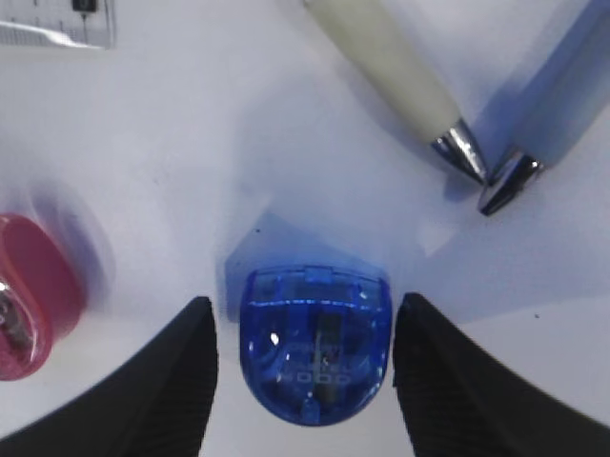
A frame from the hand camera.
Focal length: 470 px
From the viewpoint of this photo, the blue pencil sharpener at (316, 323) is one hundred eight millimetres away.
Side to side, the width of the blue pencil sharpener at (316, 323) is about thirty-five millimetres.
